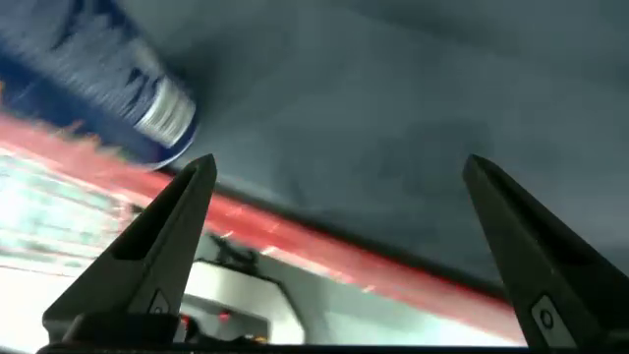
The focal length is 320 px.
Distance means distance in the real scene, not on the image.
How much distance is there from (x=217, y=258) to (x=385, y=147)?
11.9 cm

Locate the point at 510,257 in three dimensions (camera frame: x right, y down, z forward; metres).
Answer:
(0.058, 0.023, 0.094)

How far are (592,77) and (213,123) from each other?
0.771 feet

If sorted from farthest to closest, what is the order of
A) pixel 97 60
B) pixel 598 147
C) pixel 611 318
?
1. pixel 598 147
2. pixel 97 60
3. pixel 611 318

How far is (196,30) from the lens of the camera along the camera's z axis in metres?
0.21

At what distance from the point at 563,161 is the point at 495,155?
0.04 m

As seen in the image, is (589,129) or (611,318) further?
(589,129)

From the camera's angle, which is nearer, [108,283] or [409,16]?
[108,283]

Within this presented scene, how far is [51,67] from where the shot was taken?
4.06 inches

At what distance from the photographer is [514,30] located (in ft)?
0.68

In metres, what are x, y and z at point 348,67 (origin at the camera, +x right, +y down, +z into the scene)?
(0.022, -0.071, 0.202)

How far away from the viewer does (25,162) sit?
0.648ft

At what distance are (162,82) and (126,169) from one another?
0.07m

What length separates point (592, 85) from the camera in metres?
0.20

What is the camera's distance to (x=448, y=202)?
0.18 meters

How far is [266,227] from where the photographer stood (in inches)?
7.09

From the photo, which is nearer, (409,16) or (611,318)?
(611,318)

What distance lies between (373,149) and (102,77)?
0.444 ft

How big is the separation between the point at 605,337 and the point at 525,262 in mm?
25

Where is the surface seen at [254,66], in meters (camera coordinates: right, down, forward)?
(-0.038, -0.071, 0.203)

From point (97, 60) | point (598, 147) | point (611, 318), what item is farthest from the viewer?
point (598, 147)

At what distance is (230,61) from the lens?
0.669ft

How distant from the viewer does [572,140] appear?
18.9cm
